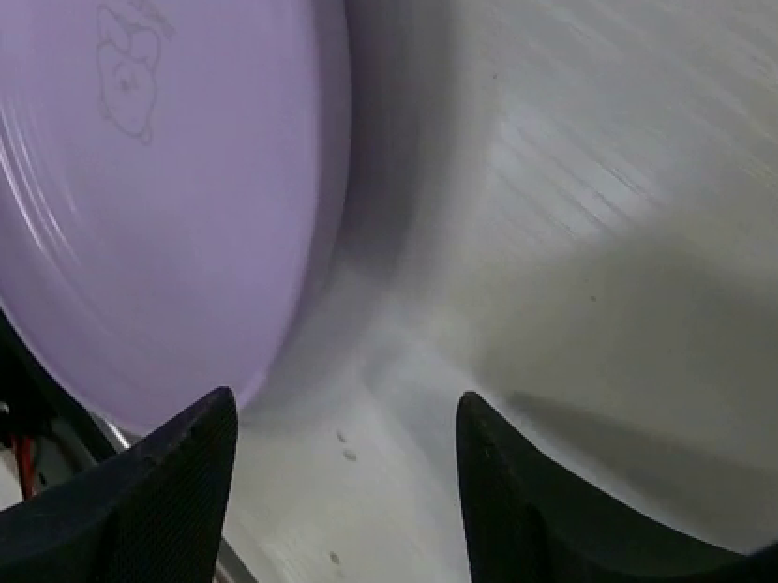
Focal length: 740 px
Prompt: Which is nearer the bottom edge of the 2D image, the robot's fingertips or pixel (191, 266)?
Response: the robot's fingertips

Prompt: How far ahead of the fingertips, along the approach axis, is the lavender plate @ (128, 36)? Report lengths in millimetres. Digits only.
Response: 103

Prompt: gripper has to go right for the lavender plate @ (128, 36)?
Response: no

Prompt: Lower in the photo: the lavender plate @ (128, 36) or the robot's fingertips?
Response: the robot's fingertips

